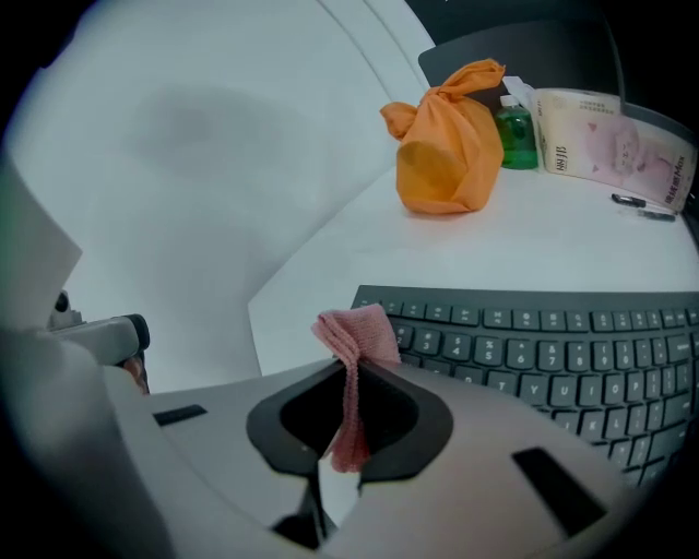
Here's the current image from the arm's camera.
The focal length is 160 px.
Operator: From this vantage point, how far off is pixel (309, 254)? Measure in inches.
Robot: 13.7
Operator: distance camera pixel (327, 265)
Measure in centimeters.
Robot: 27.8
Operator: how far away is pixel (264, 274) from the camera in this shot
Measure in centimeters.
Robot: 38.5
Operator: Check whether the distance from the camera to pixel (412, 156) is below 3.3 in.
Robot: no
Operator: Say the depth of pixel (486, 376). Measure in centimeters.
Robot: 6.9
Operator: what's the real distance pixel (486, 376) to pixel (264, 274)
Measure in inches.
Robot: 17.2
